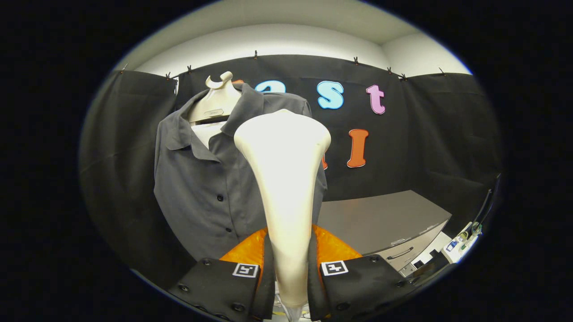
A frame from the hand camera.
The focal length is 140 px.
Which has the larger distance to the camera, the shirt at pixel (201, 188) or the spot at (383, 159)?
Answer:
The spot at (383, 159).
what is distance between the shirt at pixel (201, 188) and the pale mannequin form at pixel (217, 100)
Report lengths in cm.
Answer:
23.2 cm.
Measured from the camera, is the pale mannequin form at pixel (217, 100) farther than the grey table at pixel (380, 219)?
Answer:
No.
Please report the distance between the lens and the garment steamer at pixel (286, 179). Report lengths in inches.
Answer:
4.4 in.
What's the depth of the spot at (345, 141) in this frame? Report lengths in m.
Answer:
1.013 m.
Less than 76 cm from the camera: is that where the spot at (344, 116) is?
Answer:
No.
